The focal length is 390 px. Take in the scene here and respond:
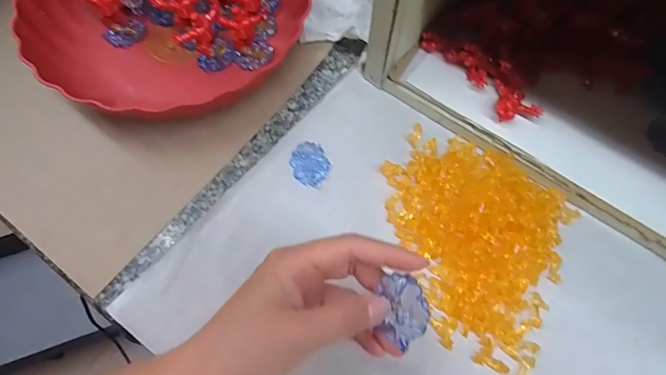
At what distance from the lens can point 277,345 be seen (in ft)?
0.635

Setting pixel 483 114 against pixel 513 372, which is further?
pixel 483 114

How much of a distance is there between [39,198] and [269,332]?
66.9cm

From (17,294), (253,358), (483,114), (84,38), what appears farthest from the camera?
(17,294)

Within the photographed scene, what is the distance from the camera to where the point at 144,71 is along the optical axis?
0.359 meters

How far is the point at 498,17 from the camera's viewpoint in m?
0.340

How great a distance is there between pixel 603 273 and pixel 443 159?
146 millimetres

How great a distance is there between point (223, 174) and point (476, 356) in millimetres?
232

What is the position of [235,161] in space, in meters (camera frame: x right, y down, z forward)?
(-0.080, -0.021, 0.326)

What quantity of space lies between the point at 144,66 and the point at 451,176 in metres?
0.291

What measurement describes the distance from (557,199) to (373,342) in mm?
194

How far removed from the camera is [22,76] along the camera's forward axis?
513mm

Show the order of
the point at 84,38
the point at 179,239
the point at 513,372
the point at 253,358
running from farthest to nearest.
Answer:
the point at 84,38 → the point at 179,239 → the point at 513,372 → the point at 253,358

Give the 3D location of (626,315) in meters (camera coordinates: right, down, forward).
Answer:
(0.211, 0.092, 0.283)

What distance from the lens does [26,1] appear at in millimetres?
333

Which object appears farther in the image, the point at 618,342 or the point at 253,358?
the point at 618,342

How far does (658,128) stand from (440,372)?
26.7 centimetres

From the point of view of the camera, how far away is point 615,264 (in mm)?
297

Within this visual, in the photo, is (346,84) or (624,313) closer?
(624,313)

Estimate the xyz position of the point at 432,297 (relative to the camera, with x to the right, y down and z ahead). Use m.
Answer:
(0.072, 0.080, 0.286)

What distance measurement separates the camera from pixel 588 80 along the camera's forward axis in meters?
0.341

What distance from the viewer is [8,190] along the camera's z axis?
2.066ft

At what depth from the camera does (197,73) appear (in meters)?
0.358
